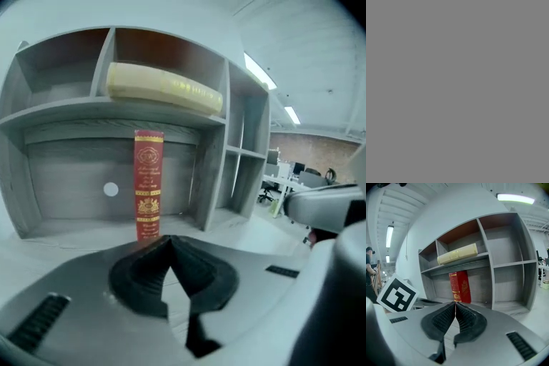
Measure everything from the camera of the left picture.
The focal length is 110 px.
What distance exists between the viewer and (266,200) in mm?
2454

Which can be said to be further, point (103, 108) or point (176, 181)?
point (176, 181)

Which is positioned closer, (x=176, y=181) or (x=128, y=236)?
(x=128, y=236)

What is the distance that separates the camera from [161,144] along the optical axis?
17.9 centimetres

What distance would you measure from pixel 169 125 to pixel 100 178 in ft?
0.888

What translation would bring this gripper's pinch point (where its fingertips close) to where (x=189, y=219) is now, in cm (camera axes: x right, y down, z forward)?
(3.1, 8.8, 30.1)

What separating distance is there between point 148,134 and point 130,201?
0.864ft

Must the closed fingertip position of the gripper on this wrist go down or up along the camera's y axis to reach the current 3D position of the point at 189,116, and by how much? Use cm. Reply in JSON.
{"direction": "up", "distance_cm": 20.9}

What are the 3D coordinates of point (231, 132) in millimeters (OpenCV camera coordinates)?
(215, -220, 435)

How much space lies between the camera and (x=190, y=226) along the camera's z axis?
36.5 centimetres

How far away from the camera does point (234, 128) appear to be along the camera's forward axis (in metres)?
0.436

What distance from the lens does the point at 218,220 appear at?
0.422 meters

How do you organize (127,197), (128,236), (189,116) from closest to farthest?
(189,116) < (128,236) < (127,197)

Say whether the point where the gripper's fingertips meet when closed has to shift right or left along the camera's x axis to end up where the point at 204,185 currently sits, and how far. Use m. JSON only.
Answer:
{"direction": "right", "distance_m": 0.074}

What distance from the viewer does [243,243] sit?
29.8 cm

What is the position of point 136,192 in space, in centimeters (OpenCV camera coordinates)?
(-8.4, 1.8, 18.6)

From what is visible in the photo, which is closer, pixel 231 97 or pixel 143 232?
pixel 143 232

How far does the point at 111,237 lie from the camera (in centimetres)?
25.0

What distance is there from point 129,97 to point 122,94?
0.54 inches

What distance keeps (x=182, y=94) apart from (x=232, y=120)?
361mm

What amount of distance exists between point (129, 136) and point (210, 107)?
0.224 metres

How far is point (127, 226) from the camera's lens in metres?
0.310

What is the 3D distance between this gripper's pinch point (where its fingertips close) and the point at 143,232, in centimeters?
13.8

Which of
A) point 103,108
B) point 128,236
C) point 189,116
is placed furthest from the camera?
point 128,236

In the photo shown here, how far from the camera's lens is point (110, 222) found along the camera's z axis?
1.010 feet

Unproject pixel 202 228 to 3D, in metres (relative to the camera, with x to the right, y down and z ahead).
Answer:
(0.069, 0.155, 0.354)

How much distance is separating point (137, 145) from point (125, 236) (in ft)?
0.859
